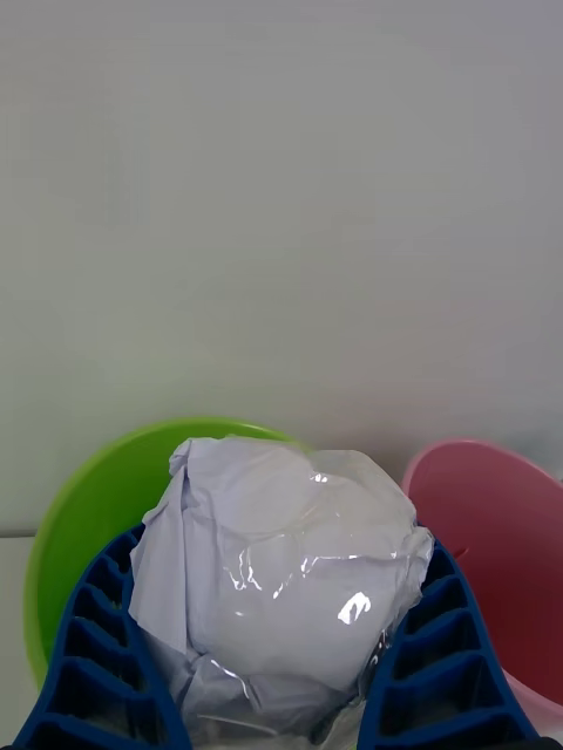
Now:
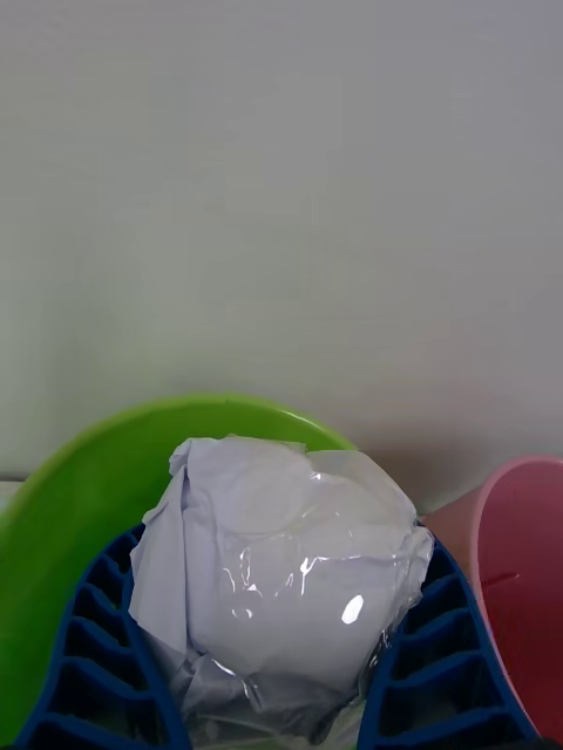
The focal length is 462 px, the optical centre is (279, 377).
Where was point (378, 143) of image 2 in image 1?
[286, 220]
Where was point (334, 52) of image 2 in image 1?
[245, 166]
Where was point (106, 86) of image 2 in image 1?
[87, 204]
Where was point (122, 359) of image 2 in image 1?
[110, 407]
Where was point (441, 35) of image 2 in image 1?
[315, 149]
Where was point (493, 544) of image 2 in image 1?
[441, 523]
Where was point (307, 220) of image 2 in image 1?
[245, 279]
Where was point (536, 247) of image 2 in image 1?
[418, 278]
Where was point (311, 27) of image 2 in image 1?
[227, 153]
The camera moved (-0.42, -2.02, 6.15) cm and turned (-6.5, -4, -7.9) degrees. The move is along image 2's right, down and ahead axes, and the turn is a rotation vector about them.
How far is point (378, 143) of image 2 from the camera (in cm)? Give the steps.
Same point in image 1: (286, 220)
Lens distortion: small
With the camera's turn undone = (286, 220) rotated by (6.5, 4, 7.9) degrees = (346, 163)
Disparity in x = 346 - 378 = -32 px
Pixels from centre = 346 - 279 = 67 px
Depth = (focal length * move right - pixels from centre * move ahead) / disparity = (462 * (-0.42) - 67 * 6.15) / (-32) = (-194.04 - 412.05) / (-32) = -606.09 / (-32) = 18.9 cm
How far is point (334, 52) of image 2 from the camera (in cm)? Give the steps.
Same point in image 1: (245, 166)
Lens distortion: small
With the camera's turn undone = (245, 166) rotated by (6.5, 4, 7.9) degrees = (311, 99)
Disparity in y = 99 - 52 = 47 px
Pixels from centre = 99 - 377 = -278 px
Depth = (focal length * move down - pixels from centre * move ahead) / disparity = (462 * (-2.02) - (-278) * 6.15) / 47 = (-933.24 - (-1709.7)) / 47 = 776.46 / 47 = 16.5 cm
